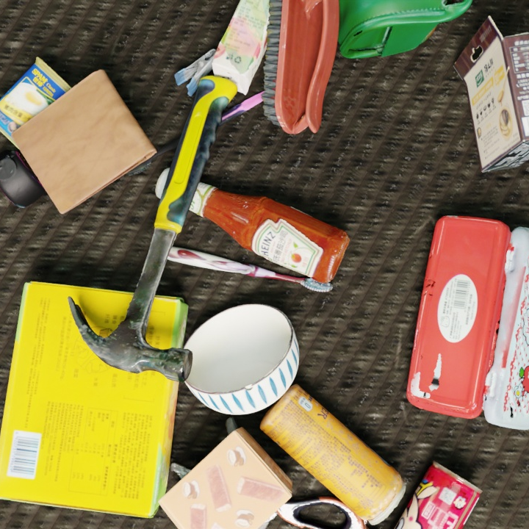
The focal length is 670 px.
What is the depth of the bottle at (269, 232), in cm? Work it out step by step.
Edges: (193, 196), (341, 260)
Physical span ≈ 16.6 cm
Apparent span = √((341 - 193)² + (260 - 196)²) = 161 px
Distance from the camera = focal length · physical span / apparent span = 670 · 16.6 / 161 = 69.1 cm
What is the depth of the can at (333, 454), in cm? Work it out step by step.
Edges: (275, 403), (395, 508)
Physical span ≈ 15.7 cm
Apparent span = √((395 - 275)² + (508 - 403)²) = 159 px
Distance from the camera = focal length · physical span / apparent span = 670 · 15.7 / 159 = 66.2 cm
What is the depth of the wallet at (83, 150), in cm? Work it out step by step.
Edges: (33, 172), (128, 109)
Physical span ≈ 11.3 cm
Apparent span = √((128 - 33)² + (172 - 109)²) = 114 px
Distance from the camera = focal length · physical span / apparent span = 670 · 11.3 / 114 = 66.4 cm
